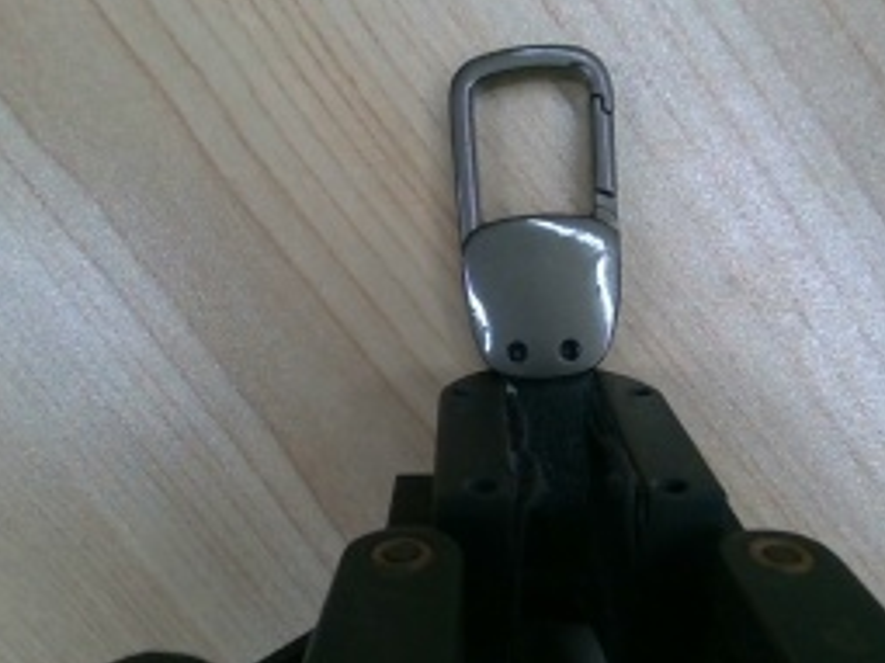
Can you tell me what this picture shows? A black gripper reaches in from the bottom toward a shiny grey metal carabiner clip lying on a light surface with a wood grain pattern.
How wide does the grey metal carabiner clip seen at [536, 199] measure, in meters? The grey metal carabiner clip seen at [536, 199]: about 0.020 meters.
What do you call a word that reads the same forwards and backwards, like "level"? A word like that is called a palindrome.
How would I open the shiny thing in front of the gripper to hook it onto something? Press the hinged gate on the right side of its loop inward, then let it spring closed.
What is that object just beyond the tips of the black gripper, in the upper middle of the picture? It's a grey metal carabiner clip.
